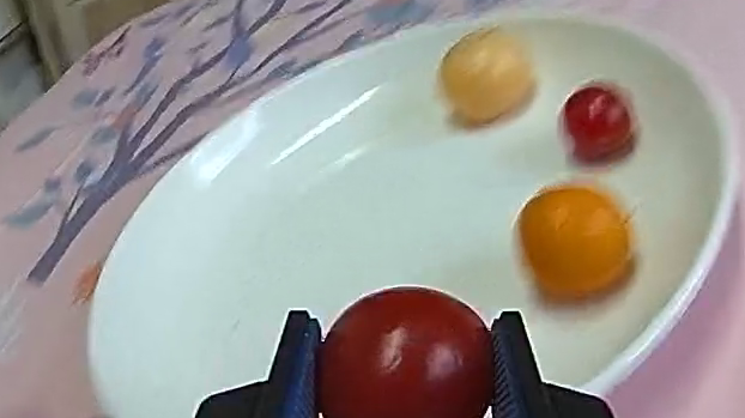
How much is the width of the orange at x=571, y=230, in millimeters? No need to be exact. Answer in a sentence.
I'd estimate 33 millimeters.
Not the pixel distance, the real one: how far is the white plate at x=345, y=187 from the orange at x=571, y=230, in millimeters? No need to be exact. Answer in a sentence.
That's roughly 146 millimeters.
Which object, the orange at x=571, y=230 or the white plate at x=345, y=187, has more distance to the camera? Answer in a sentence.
That's the white plate.
